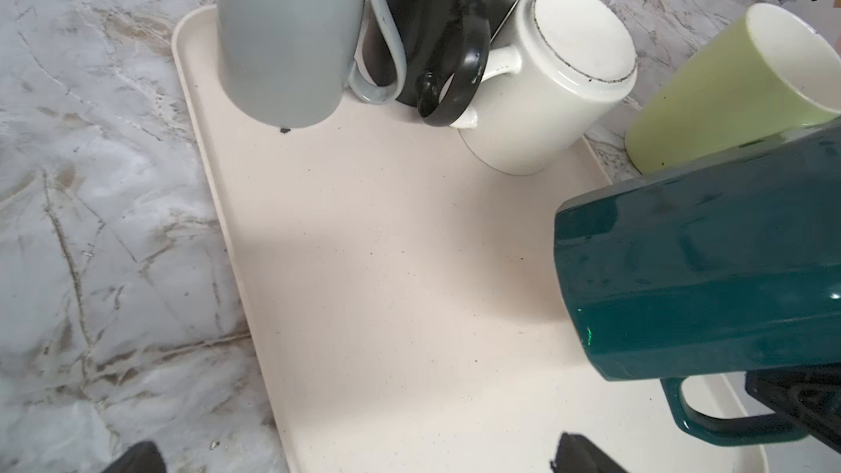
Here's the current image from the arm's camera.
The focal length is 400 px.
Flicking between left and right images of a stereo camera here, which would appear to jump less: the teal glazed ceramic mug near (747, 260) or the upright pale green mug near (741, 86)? the upright pale green mug
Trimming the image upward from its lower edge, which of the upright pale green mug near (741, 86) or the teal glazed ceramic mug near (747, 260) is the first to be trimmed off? the teal glazed ceramic mug
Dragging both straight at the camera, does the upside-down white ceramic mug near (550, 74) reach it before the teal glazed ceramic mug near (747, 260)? no
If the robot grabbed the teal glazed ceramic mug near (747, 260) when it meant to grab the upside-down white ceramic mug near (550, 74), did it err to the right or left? right
